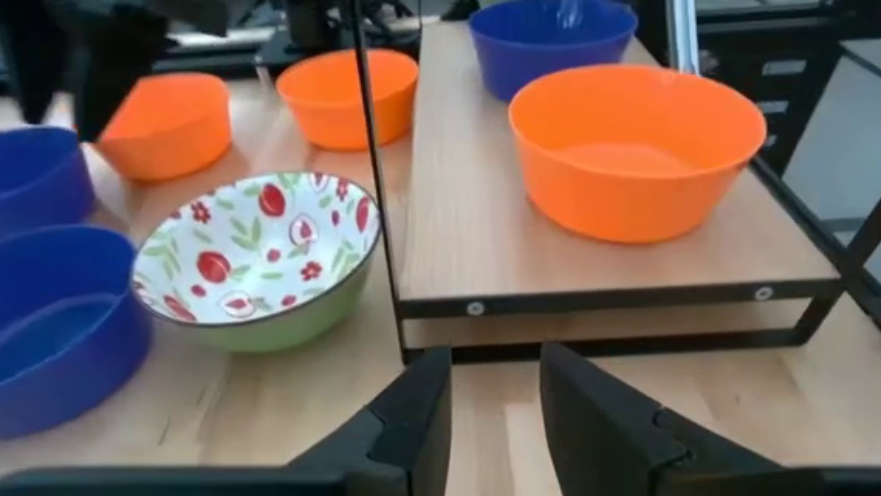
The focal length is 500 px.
Question: What's the fingertip-to-target distance if the target is the blue bowl seen at [51, 323], in cm?
Answer: 30.0 centimetres

Question: In the gripper's own coordinates, how far up or down is the orange bowl seen at [640, 137] from its approach axis, in cm?
Answer: up by 3.7 centimetres

Question: Is the gap between the fingertips and the patterned bowl seen at [251, 265] smaller than 50 centimetres? True or false?
Answer: true

Question: What side-to-side motion aligns the claw with the orange bowl seen at [640, 137], in cm?
Answer: right by 9.8 centimetres

Question: How far is the orange bowl seen at [640, 137] beyond where the jaws currently end, along the gripper axis, in cm?
Answer: 20.5 centimetres

